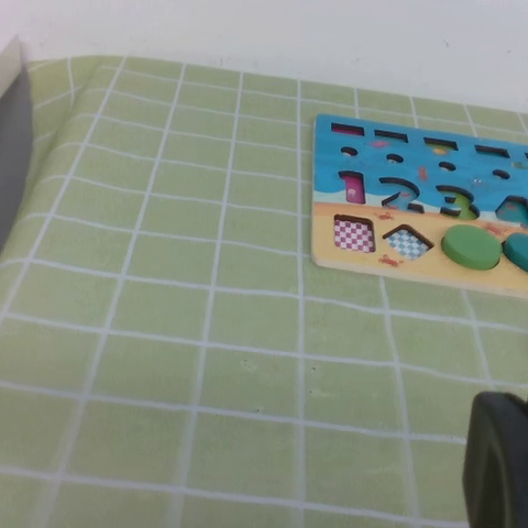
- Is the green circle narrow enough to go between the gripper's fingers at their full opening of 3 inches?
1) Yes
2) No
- 1) Yes
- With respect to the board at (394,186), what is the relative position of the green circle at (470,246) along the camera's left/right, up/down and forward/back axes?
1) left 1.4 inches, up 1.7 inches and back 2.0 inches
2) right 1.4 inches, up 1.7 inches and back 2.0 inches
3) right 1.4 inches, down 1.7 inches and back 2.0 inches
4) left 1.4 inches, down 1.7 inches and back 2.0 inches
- 3) right 1.4 inches, down 1.7 inches and back 2.0 inches
